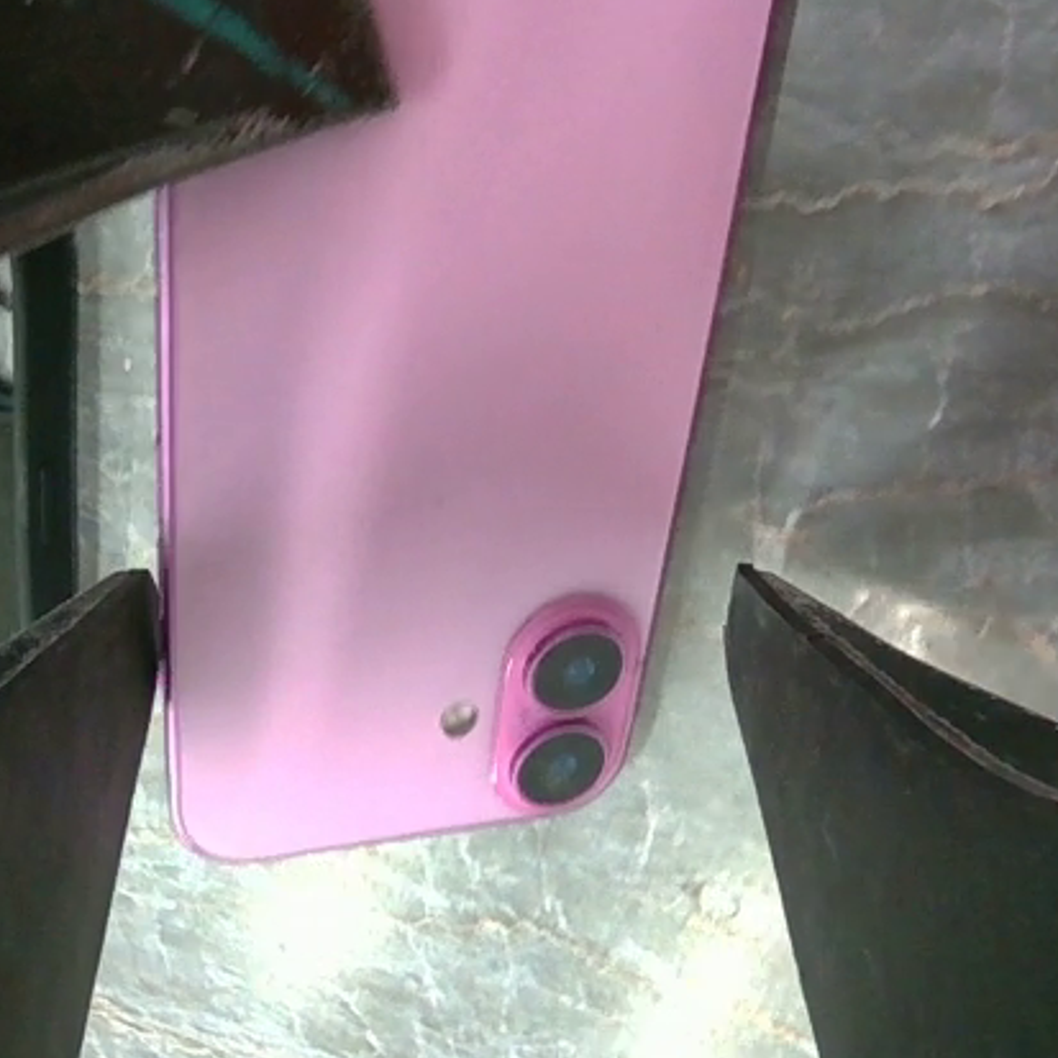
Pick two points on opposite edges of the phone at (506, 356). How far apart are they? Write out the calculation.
Physical span ≈ 7.1 cm
Edges: (162, 356), (703, 356)
Span in pixels = 703 − 162 = 541 px
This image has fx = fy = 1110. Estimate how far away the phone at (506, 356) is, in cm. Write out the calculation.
Distance = focal length × physical span / span in pixels = 1110 × 7.1 / 541 = 14.6 cm
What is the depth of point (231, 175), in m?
0.121
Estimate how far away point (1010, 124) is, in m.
0.129
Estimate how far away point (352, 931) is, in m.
0.225
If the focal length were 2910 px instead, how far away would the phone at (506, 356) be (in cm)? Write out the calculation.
Distance = focal length × physical span / span in pixels = 2910 × 7.1 / 541 = 38.2 cm
